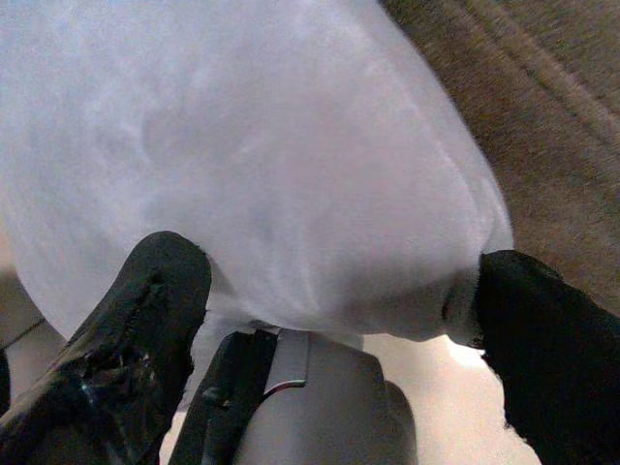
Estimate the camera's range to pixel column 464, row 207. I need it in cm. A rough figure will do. 8 cm
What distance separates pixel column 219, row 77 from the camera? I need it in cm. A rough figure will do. 9 cm
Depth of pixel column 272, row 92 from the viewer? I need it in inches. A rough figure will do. 3 in
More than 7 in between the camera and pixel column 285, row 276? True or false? false
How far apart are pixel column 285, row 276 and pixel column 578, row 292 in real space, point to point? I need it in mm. 66 mm
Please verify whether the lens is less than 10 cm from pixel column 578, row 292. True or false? true
